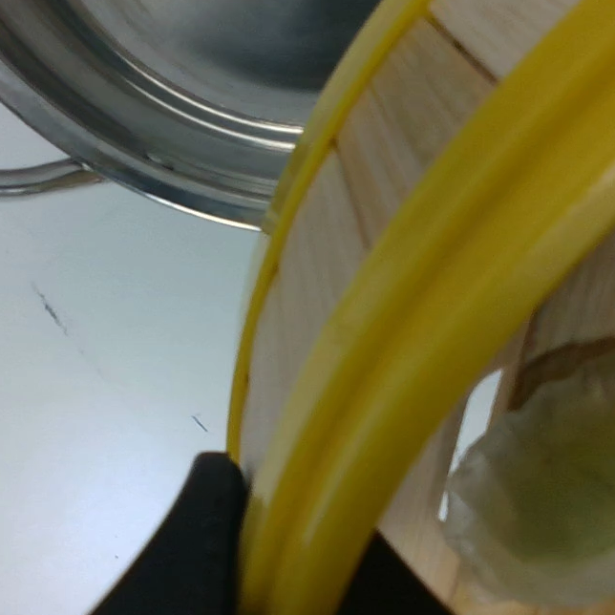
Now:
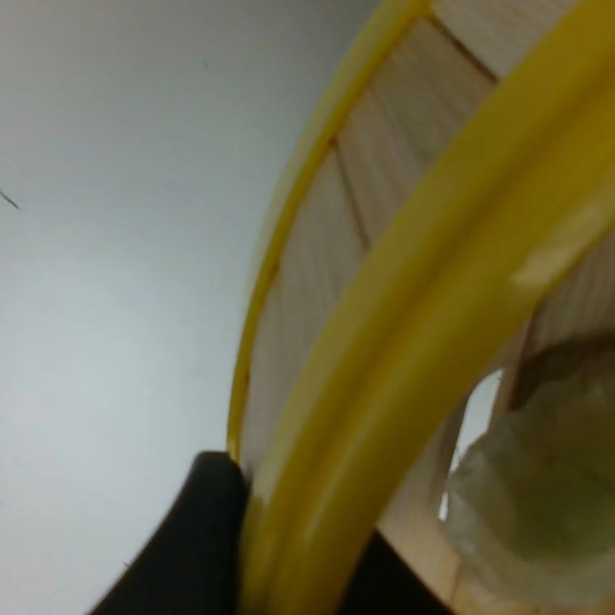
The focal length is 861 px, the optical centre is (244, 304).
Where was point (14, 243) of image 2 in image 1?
hidden
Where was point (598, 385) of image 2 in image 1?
moved
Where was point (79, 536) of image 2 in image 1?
out of view
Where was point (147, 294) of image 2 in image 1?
hidden
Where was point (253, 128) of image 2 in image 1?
hidden
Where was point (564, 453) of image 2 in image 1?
moved
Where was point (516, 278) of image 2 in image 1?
moved
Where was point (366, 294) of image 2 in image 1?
moved
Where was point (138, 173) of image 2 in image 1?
hidden
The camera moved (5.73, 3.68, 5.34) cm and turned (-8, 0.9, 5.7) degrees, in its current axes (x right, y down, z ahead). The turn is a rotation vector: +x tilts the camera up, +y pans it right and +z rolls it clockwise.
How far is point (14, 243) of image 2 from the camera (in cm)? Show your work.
In image 1: hidden, so can't triangulate
Depth ≈ 25.7 cm
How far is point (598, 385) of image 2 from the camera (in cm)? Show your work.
In image 1: it moved, so can't triangulate
Depth ≈ 13.7 cm
